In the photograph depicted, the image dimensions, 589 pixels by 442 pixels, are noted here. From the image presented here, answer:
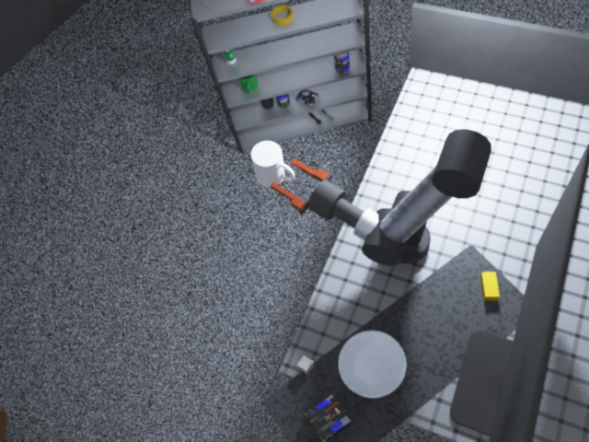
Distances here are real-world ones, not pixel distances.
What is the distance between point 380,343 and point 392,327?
5.2cm

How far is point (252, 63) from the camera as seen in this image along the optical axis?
2390 mm

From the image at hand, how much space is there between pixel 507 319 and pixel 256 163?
699mm

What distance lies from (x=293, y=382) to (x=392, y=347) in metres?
0.243

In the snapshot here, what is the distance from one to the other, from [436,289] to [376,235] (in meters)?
0.241

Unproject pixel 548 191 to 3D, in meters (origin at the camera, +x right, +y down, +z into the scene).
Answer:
(0.674, -0.079, 1.427)

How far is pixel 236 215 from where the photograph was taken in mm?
2602

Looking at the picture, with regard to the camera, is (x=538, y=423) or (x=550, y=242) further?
(x=538, y=423)

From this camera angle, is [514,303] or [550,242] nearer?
[550,242]

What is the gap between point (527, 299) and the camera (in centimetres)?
109.3

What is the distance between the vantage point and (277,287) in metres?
2.382

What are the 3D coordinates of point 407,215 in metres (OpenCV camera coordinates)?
(0.238, -0.013, 1.150)

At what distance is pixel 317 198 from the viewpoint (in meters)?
1.282

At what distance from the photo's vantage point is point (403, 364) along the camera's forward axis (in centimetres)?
123.2

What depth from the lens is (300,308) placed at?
2.318 metres

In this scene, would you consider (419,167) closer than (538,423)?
No

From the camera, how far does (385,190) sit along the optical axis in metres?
1.499

